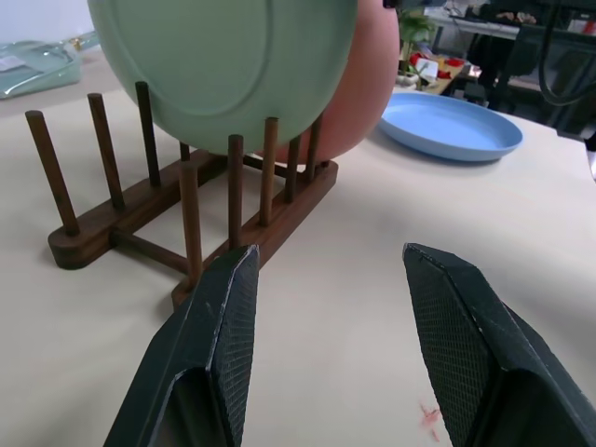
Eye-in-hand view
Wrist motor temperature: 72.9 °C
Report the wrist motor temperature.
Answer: 72.9 °C
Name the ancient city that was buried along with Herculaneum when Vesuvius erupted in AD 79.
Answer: Pompeii
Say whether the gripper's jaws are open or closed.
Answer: The gripper's jaws are open, with a gap between them.
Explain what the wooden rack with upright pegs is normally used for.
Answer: It is normally used to hold plates upright, for drying or storage.
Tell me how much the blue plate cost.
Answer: I can't tell what the blue plate cost from a photo.
Depth estimate for the pink plate at (370, 86), please.
Answer: approx. 26 cm
